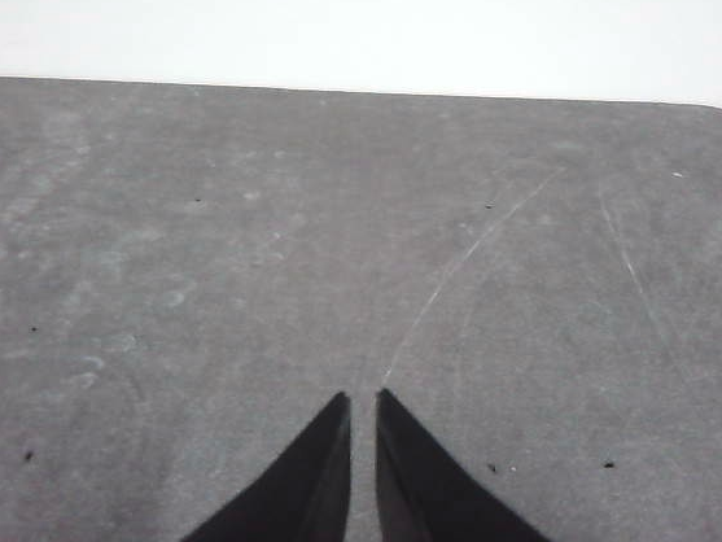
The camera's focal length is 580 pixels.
(1) hey which is further back, the surface at (297, 510) or the surface at (546, 125)
Solution: the surface at (546, 125)
(2) camera distance: the surface at (394, 385) less than the surface at (82, 275)?
Solution: yes
(3) In the actual world, the surface at (494, 393) is how far from the surface at (598, 376)?
Solution: 6.0 centimeters
(4) 19 centimeters — is the surface at (598, 376) closer than that to the camera?
Solution: no
(5) Which is at less depth: the surface at (70, 48) or the surface at (494, 393)?
Solution: the surface at (494, 393)
